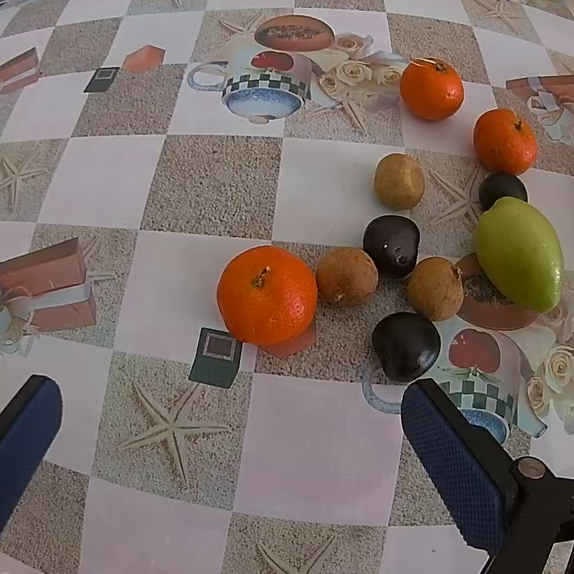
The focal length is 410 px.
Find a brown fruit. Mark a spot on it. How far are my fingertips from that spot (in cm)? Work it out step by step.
Where the fingertips would meet: pixel (226, 364), depth ≈ 13.1 cm
Brown fruit: pixel (348, 278), depth ≈ 15.7 cm
Ahead = object depth − fingertip depth = 15.7 − 13.1 = 2.6 cm
Right of the fingertips ≈ 4.8 cm
Down from the fingertips ≈ -2.7 cm
Total distance = √(ahead² + right² + down²) = √(2.6² + 4.8² + (-2.7)²) = 6.1 cm
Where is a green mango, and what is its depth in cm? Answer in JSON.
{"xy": [519, 248], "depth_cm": 13.8}
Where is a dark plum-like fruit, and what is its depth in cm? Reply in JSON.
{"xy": [500, 185], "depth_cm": 16.3}
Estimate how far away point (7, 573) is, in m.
0.142
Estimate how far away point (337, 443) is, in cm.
15.1
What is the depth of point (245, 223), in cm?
19.6
